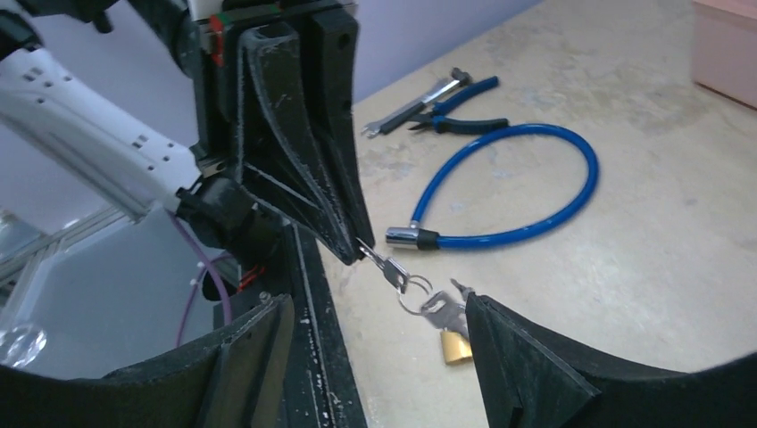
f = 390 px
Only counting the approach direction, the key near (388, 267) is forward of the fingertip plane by 51 mm.
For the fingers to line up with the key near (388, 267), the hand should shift 4 mm right.
